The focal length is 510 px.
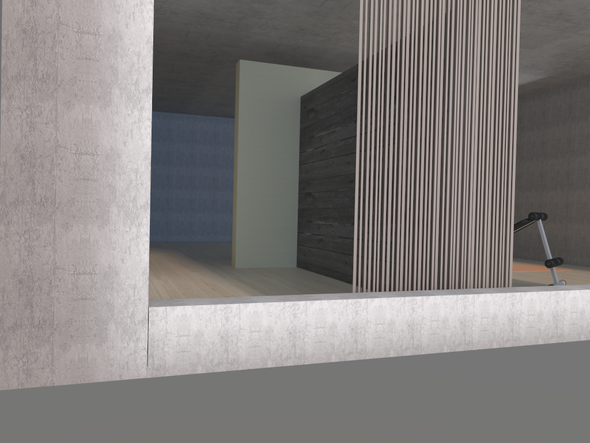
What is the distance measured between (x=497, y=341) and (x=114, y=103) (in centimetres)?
237

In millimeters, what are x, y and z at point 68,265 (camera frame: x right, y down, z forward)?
(-940, 180, 2118)

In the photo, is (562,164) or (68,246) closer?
(68,246)

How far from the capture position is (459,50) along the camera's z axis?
301 cm

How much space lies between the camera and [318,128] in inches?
231

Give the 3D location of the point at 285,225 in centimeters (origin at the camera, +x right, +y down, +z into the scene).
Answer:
(-12, 5, 641)

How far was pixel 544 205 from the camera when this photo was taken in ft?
26.7

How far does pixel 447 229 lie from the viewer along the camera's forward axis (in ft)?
9.88

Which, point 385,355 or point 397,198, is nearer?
point 385,355

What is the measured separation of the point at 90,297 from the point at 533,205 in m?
7.85

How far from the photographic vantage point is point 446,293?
283cm

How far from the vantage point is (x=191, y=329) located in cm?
231

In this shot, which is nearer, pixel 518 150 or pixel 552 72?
pixel 552 72

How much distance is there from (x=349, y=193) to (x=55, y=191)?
132 inches

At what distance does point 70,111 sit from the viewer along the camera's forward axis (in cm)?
211

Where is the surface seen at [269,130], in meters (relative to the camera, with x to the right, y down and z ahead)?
(-0.31, -1.13, 6.31)

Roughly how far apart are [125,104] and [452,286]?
2.07 meters

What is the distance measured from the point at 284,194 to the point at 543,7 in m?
3.41

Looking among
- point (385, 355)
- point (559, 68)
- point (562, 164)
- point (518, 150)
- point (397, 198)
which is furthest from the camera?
point (518, 150)

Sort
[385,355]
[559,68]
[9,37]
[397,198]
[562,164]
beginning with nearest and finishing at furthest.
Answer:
[9,37]
[385,355]
[397,198]
[559,68]
[562,164]

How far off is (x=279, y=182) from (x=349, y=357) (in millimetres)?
3988

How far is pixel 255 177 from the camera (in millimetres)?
6260

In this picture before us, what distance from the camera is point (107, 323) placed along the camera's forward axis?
2.17 meters
